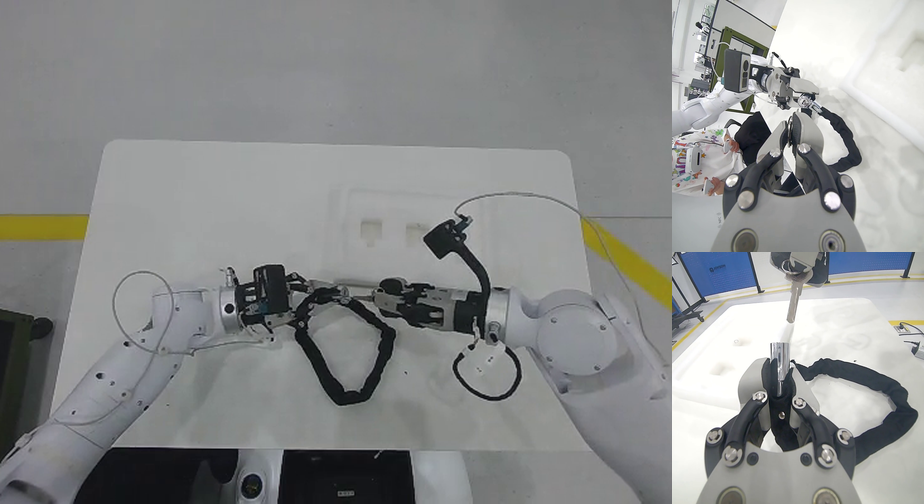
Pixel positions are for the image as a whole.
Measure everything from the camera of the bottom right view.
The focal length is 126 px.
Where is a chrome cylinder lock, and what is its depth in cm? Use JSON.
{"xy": [779, 356], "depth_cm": 11.8}
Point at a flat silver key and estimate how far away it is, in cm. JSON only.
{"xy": [793, 301], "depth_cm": 10.8}
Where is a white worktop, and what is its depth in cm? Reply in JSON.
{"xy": [674, 439], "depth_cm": 19.2}
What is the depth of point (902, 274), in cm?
215.2
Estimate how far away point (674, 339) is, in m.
1.93
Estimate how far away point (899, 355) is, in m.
0.25
